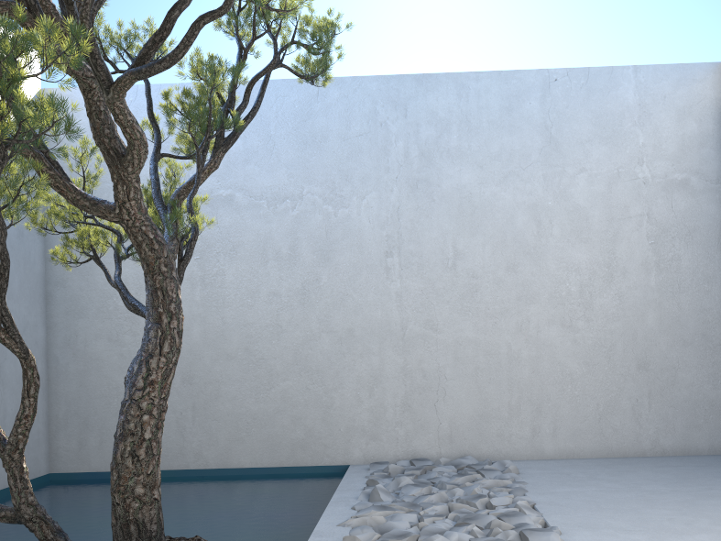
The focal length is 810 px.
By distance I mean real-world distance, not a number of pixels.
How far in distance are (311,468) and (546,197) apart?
8.30 feet

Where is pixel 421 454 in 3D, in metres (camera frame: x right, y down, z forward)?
(0.43, 1.29, 5.60)

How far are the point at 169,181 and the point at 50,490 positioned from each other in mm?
2666

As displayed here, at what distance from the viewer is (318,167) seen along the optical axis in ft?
19.2

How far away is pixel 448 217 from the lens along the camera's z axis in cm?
576

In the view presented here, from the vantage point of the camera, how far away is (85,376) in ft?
19.1

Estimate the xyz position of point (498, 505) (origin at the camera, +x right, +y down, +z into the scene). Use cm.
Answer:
(68, 116, 390)

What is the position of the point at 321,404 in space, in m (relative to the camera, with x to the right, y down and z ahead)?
(-0.28, 0.95, 5.68)

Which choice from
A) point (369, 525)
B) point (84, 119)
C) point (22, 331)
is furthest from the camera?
point (84, 119)

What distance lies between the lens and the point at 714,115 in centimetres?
570

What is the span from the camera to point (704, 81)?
5.73 m

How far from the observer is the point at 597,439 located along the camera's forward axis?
18.2 feet

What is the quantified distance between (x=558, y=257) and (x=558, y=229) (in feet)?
0.64

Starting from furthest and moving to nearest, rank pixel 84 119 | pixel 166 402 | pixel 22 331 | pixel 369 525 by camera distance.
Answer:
1. pixel 84 119
2. pixel 22 331
3. pixel 369 525
4. pixel 166 402

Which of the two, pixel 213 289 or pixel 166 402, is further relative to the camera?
pixel 213 289

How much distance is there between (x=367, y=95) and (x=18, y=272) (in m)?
2.67

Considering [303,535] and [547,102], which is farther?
[547,102]

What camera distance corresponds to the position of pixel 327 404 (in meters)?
5.68

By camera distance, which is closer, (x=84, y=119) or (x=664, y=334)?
(x=664, y=334)

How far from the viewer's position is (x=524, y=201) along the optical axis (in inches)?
226

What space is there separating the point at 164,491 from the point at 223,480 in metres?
0.48

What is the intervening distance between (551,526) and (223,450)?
2.95 metres

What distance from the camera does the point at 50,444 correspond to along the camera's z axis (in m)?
5.79
